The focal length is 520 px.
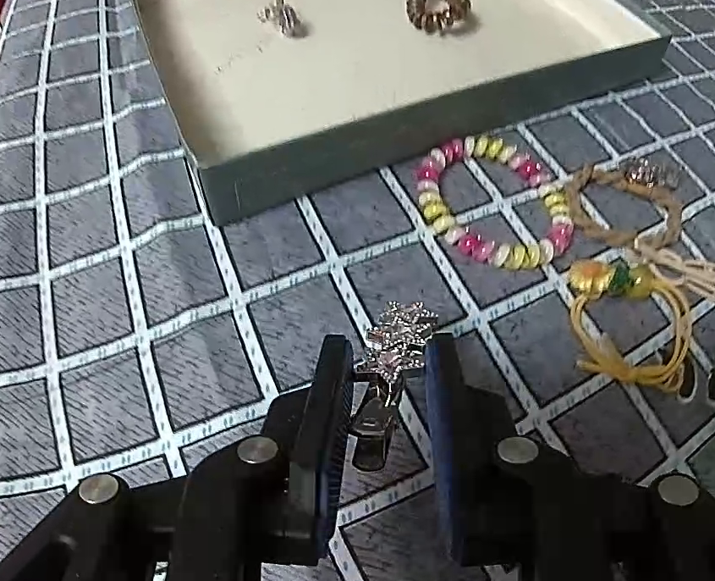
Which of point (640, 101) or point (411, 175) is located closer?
point (411, 175)

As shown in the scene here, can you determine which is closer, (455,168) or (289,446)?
(289,446)

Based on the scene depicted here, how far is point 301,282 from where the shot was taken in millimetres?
195

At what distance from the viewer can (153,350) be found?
0.589 feet

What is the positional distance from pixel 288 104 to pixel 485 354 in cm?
15.1

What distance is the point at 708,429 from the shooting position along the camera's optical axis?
0.165m

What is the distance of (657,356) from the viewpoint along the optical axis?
0.597ft

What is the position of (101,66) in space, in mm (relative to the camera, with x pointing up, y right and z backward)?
(126, -154, -261)

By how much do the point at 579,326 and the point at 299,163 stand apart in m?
0.125

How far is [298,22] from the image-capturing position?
28.1 centimetres

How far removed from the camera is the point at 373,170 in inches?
8.90

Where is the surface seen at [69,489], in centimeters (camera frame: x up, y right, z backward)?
(-7.1, -9.8, -15.0)

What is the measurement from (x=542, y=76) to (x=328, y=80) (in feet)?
0.357

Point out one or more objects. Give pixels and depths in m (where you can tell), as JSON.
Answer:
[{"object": "brown bead bracelet", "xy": [437, 3]}, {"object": "silver rhinestone star hair clip", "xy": [398, 345], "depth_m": 0.134}, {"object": "pink-and-yellow bead bracelet", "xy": [495, 201]}, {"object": "yellow cord bracelet", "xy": [630, 315]}, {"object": "braided rope bracelet", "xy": [630, 205]}]

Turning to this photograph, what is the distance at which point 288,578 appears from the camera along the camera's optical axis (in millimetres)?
142

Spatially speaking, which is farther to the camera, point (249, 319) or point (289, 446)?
point (249, 319)

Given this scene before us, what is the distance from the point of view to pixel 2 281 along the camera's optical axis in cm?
18.5

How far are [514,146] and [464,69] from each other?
0.202 feet
